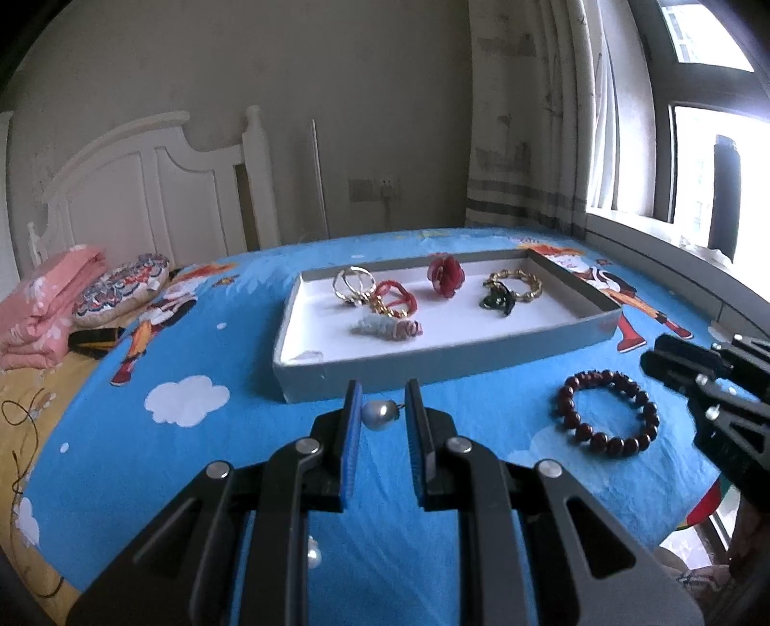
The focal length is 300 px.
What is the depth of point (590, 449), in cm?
13.4
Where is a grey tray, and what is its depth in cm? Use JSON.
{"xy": [448, 357], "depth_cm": 19.0}
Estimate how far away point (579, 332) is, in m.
0.20
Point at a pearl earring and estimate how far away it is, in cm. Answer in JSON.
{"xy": [378, 414], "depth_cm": 11.9}
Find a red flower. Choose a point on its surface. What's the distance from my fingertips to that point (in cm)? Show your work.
Where the fingertips would meet: pixel (383, 395), depth ≈ 13.1 cm
Red flower: pixel (446, 276), depth ≈ 29.9 cm
Ahead = object depth − fingertip depth = 29.9 − 13.1 = 16.8 cm
Right of the fingertips ≈ 6.5 cm
Down from the fingertips ≈ -7.8 cm
Distance = √(ahead² + right² + down²) = √(16.8² + 6.5² + (-7.8)²) = 19.6 cm
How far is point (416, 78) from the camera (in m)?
0.77
